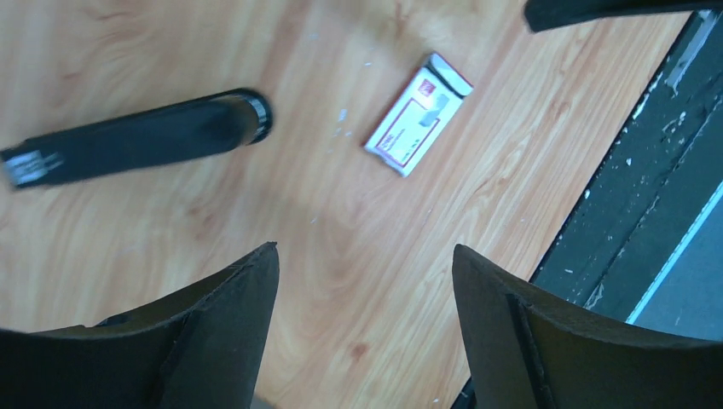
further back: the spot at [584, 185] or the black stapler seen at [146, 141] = The spot at [584, 185]
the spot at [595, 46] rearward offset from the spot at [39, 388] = 231 millimetres
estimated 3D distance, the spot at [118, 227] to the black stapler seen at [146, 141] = 102 millimetres
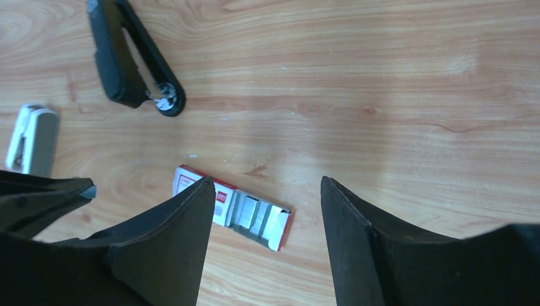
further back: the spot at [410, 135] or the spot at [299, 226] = The spot at [299, 226]
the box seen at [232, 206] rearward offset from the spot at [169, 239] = 174 millimetres
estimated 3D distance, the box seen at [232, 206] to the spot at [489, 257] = 232 millimetres
